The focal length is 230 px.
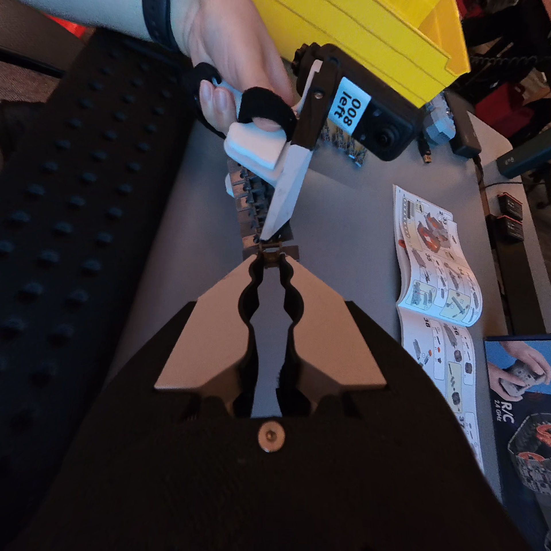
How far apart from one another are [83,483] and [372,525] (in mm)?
56

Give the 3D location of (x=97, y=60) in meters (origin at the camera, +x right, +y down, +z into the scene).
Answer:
(-0.151, -0.181, 0.195)

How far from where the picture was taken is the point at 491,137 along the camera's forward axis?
534 millimetres

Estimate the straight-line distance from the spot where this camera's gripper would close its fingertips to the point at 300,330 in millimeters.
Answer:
80

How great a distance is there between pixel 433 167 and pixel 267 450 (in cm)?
49.7

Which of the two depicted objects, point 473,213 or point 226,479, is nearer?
point 226,479

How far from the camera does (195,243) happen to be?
20.8 cm

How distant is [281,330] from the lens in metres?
0.218

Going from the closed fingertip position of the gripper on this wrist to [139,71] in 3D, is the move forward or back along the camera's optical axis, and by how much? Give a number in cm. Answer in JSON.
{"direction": "forward", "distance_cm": 5.5}

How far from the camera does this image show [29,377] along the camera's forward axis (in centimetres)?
13.0

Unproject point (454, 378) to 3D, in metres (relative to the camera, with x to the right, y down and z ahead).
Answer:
(0.215, 0.124, 0.278)

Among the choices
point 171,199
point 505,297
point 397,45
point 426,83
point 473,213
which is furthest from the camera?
point 473,213

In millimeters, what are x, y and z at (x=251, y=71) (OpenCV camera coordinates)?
(-16, -135, 153)

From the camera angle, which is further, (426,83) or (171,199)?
(426,83)

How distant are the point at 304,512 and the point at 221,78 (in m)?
0.236

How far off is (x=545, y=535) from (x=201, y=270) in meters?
0.419

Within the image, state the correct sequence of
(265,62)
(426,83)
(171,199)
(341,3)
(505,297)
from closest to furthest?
1. (265,62)
2. (171,199)
3. (341,3)
4. (426,83)
5. (505,297)

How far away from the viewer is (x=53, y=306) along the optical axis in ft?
0.467

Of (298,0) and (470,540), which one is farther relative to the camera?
(298,0)

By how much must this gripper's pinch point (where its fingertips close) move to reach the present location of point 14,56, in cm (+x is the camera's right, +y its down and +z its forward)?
(-32.1, -25.8, 13.3)

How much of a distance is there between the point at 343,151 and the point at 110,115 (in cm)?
26.5

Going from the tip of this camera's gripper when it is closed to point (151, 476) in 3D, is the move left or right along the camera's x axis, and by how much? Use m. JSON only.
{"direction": "left", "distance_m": 0.022}

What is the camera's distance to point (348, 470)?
0.148ft

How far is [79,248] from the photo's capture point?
155 mm

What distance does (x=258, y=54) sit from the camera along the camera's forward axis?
0.158 m

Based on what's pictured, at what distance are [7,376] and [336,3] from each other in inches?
17.36

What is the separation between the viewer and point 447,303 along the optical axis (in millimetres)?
289
